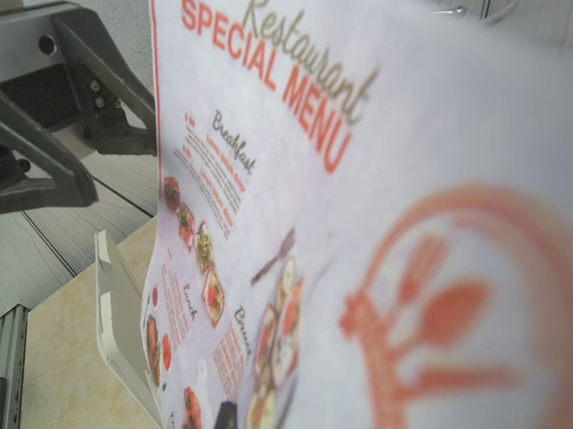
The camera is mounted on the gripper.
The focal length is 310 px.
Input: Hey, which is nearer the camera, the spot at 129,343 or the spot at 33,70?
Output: The spot at 33,70.
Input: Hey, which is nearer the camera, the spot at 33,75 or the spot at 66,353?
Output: The spot at 33,75.
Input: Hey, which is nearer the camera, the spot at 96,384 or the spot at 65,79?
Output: The spot at 65,79.
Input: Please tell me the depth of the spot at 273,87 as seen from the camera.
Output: 2.8 inches.
